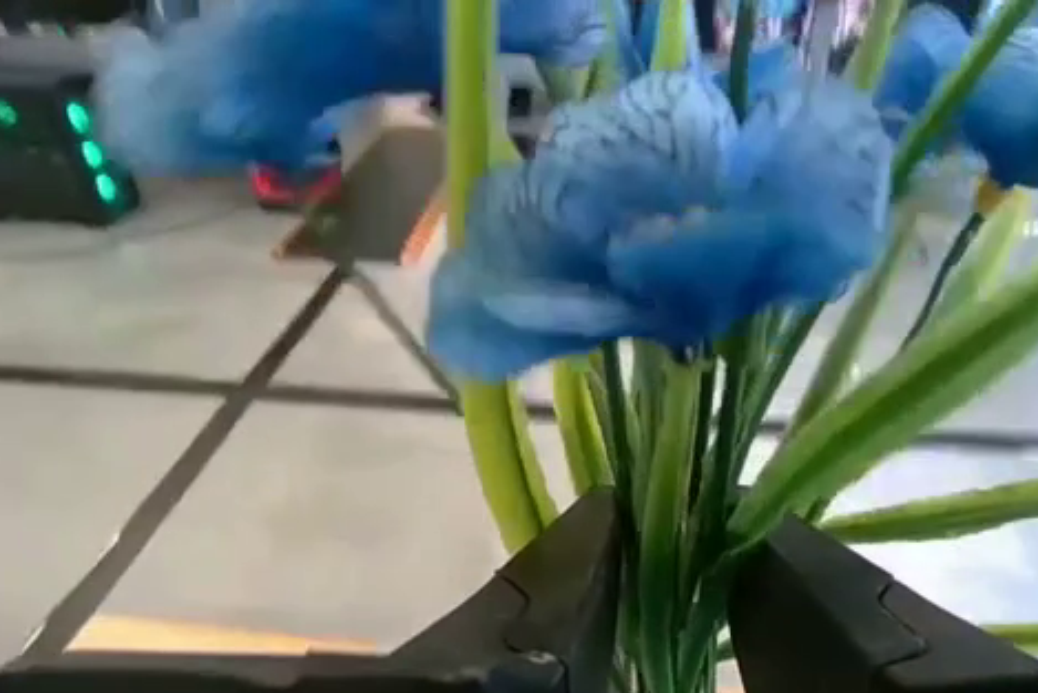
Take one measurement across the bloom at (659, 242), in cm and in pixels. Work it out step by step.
Physical span ≈ 3.0 cm
Edge pixels: (632, 83), (677, 345)
Span in pixels = √((677 − 632)² + (345 − 83)²) = 266 px
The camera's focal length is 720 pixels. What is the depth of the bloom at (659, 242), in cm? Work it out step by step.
Distance = focal length × physical span ÷ span in pixels = 720 × 3.0 ÷ 266 = 8.1 cm
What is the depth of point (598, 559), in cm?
8.3
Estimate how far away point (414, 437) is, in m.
1.659
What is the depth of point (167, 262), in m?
2.289
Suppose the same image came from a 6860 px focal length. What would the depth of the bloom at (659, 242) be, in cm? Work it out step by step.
Distance = focal length × physical span ÷ span in pixels = 6860 × 3.0 ÷ 266 = 77.4 cm
